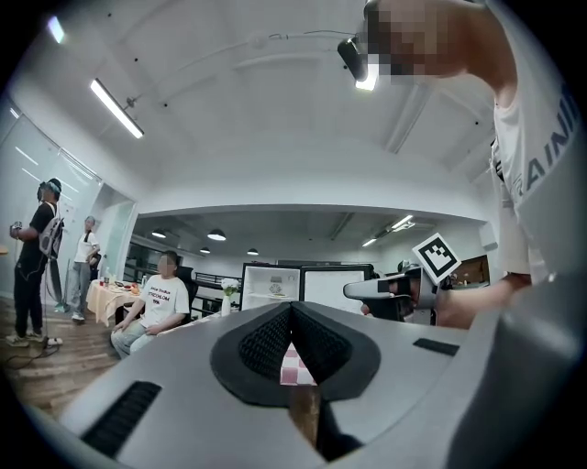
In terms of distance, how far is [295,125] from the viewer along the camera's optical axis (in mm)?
2152

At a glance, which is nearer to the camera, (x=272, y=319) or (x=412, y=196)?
(x=272, y=319)

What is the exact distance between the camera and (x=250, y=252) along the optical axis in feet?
16.997

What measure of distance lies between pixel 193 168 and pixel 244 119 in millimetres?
1420

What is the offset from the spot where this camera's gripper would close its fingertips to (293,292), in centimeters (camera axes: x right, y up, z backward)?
(1.6, -40.4, -94.5)

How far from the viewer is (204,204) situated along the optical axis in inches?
81.50

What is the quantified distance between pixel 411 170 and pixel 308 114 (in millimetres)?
2223

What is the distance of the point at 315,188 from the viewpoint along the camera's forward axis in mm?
2025

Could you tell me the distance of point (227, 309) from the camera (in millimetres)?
989

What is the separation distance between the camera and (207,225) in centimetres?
471.8

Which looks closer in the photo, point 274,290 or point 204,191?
point 274,290

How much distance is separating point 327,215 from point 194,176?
11.286 feet

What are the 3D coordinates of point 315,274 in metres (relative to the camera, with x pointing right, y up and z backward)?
(0.150, -0.235, -0.808)

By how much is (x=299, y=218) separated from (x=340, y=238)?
2172 millimetres

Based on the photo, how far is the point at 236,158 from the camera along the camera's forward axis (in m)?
2.330

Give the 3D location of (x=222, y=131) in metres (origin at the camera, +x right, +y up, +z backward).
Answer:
(-1.364, 2.078, -2.216)

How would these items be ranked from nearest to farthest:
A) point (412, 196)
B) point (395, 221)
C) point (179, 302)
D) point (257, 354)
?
point (257, 354), point (179, 302), point (412, 196), point (395, 221)

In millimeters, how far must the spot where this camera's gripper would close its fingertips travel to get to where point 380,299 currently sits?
152

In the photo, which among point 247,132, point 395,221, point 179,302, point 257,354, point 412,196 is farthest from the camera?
point 395,221

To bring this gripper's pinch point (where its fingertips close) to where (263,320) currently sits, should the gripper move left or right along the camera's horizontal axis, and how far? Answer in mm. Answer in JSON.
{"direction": "left", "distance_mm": 25}

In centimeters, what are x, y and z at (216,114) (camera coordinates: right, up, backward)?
(-135.4, 223.0, -187.2)

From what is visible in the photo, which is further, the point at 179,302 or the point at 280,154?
the point at 280,154

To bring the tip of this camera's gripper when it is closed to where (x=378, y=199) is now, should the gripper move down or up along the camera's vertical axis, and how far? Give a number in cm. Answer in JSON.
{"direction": "up", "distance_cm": 61.7}

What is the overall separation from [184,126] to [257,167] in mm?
1876

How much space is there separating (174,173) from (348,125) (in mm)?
3721

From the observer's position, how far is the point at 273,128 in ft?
7.303

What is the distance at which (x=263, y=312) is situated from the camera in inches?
3.36
